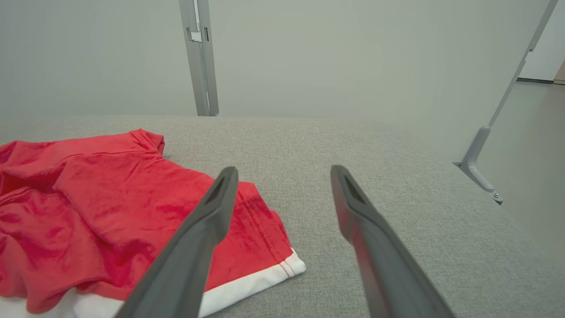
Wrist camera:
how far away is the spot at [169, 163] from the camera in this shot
It's about 26.3 centimeters away.

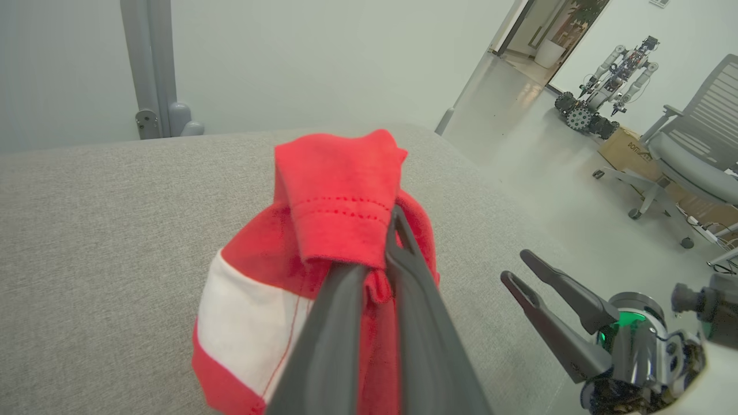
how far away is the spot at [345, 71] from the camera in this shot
It's about 76.2 centimeters away.

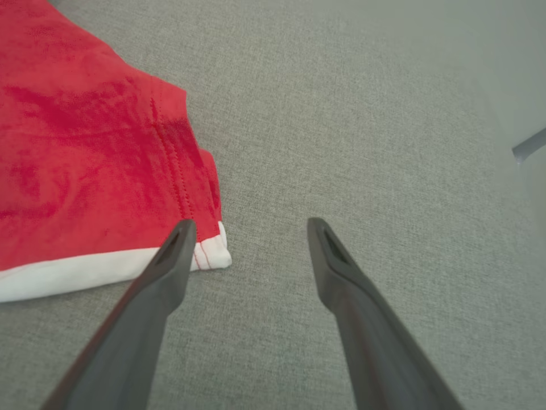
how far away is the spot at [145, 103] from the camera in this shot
It's about 13.6 centimeters away.

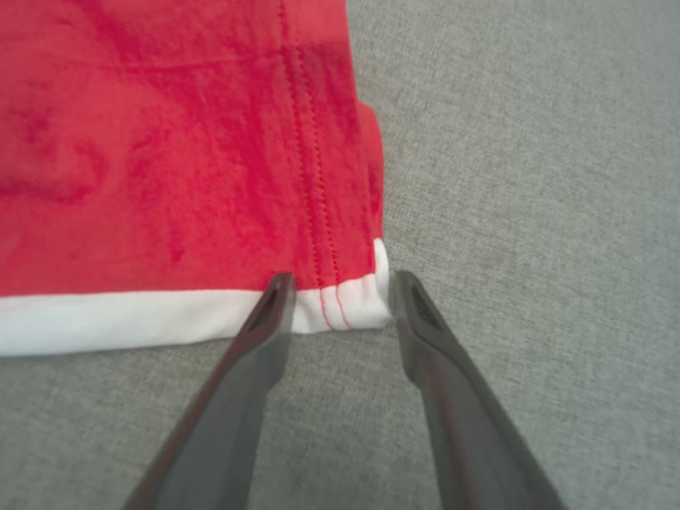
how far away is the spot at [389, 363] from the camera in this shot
It's about 10.0 centimeters away.

